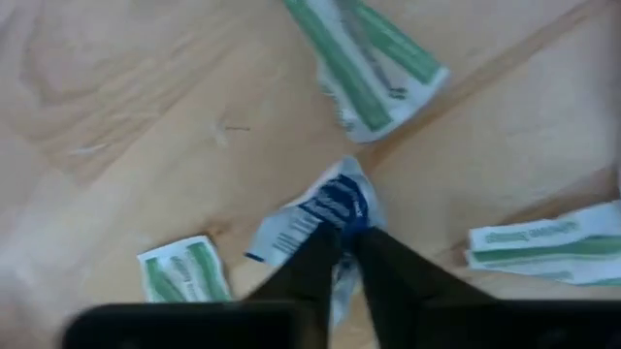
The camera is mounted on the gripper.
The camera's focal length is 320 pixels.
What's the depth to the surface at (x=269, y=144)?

Close to 9 cm.

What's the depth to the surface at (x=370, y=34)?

Close to 8 cm.

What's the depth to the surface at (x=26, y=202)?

Close to 11 cm.

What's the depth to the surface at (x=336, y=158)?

Close to 9 cm.

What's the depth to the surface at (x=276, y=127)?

Close to 9 cm.

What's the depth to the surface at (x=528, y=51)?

Close to 8 cm.

